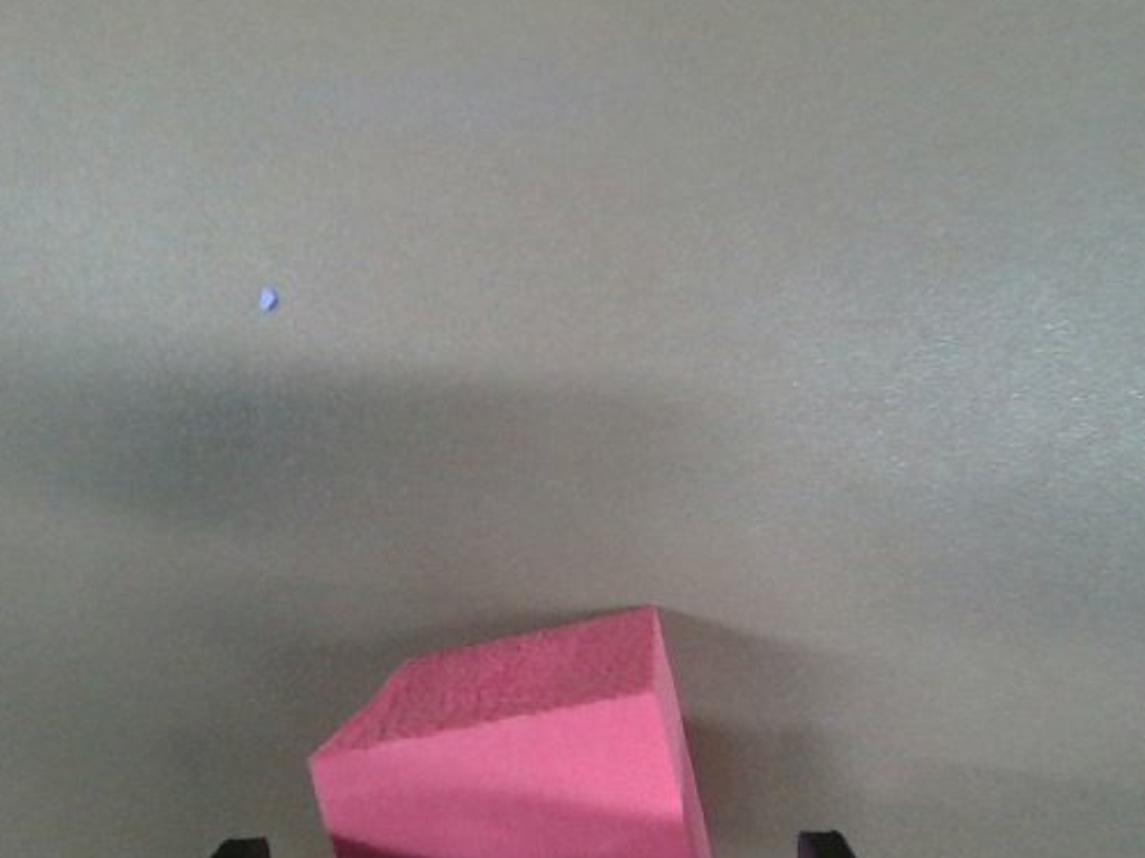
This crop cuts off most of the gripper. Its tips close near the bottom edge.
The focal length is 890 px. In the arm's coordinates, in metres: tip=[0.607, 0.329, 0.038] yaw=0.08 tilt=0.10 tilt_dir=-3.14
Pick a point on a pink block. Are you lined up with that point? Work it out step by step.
Pink block: pixel (511, 810)
Going straight down, the gripper lands at: (537, 845)
Offset right in the picture: about -0.001 m
Offset up in the picture: about 0.014 m
Picture right, in the arm's axes = (cos(yaw), sin(yaw)) = (cos(0.08), sin(0.08)) = (0.997, 0.080)
Picture up, in the arm's axes = (-sin(yaw), cos(yaw)) = (-0.080, 0.997)
Move = offset right * picture right + offset up * picture up = -0.001 * (0.997, 0.080) + 0.014 * (-0.080, 0.997) = (-0.002, 0.014) m
Goal = tip + move = (0.607, 0.329) + (-0.002, 0.014) = (0.605, 0.343) m
Distance to move = sqrt((-0.002)^2 + 0.014^2) = 0.014 m
Lined up (within 0.02 m)? 0.014 < 0.02, so yes
